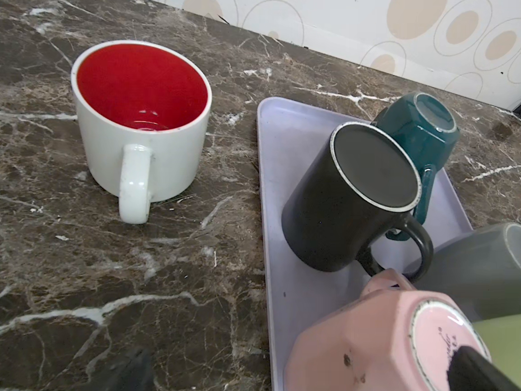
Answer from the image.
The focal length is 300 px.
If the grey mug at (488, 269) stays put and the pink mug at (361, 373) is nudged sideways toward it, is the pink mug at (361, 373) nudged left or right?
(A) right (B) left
(A) right

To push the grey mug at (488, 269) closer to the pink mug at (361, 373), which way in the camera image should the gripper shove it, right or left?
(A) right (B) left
(B) left

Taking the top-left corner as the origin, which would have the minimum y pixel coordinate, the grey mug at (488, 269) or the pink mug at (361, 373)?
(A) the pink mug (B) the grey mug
(B) the grey mug

